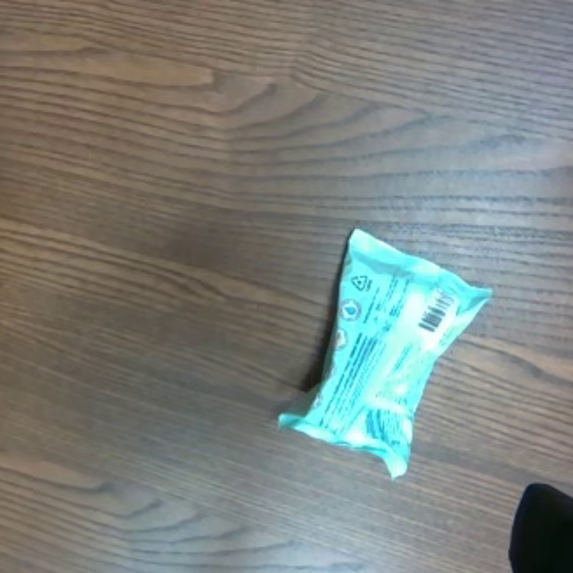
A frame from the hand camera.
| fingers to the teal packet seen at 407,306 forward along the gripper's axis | 22.5 centimetres |
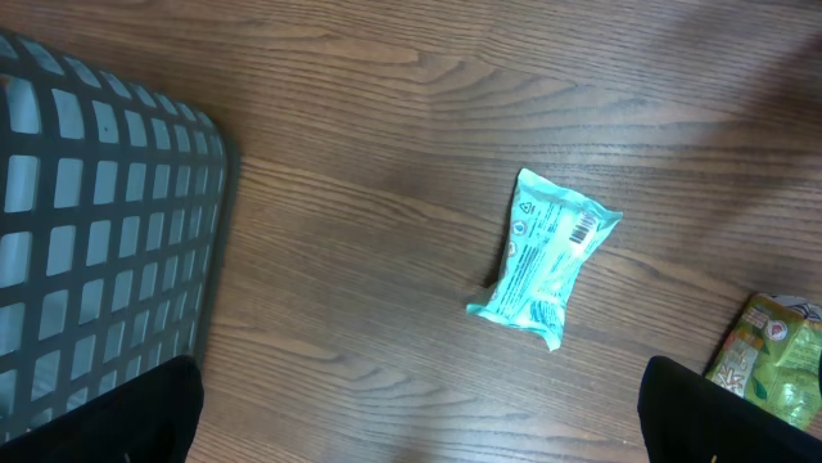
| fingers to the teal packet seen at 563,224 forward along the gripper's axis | 22.6 centimetres |
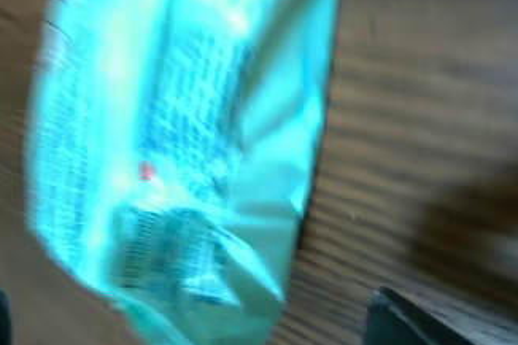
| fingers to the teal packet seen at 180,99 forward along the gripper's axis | 2.8 centimetres |
